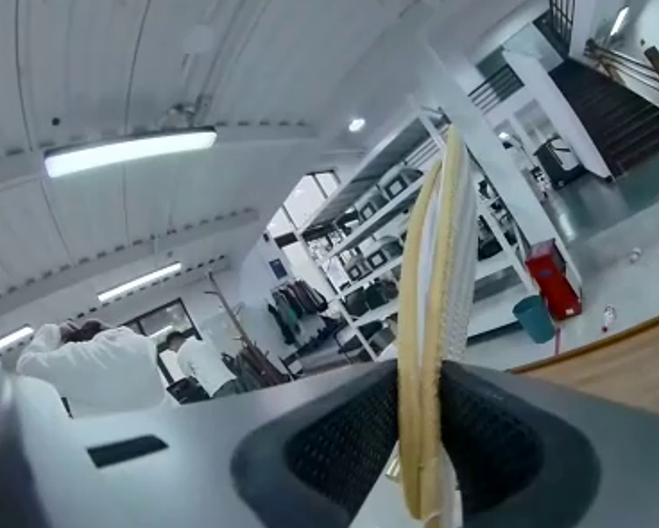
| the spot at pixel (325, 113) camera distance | 2.82 m |
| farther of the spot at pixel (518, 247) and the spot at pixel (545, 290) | The spot at pixel (518, 247) |
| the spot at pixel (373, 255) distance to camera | 2.54 m |
